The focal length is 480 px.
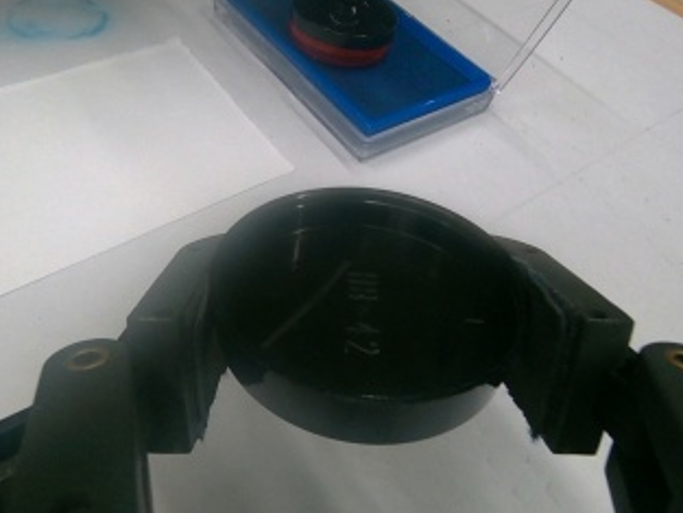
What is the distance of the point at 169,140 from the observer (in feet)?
0.662

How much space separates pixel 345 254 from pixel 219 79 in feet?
0.579

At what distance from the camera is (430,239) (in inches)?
3.55

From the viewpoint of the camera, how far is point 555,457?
0.151 metres

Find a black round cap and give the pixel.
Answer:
(363, 317)

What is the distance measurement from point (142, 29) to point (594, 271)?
0.248 m

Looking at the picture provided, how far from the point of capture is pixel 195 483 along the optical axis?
0.128 metres

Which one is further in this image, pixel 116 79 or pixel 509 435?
pixel 116 79

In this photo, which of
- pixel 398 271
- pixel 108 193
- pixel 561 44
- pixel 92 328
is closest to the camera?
pixel 398 271

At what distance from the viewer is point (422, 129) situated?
0.226m

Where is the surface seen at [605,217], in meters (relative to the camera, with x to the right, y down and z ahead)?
(0.120, -0.018, 0.221)

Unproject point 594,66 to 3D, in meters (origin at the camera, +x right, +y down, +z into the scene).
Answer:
(0.156, -0.117, 0.299)

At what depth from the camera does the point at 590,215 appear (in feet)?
0.720

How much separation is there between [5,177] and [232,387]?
123mm

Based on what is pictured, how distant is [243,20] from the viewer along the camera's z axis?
0.243m

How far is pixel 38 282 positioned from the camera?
0.154 meters

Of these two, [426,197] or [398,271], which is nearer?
[398,271]

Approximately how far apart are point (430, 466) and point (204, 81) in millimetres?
195
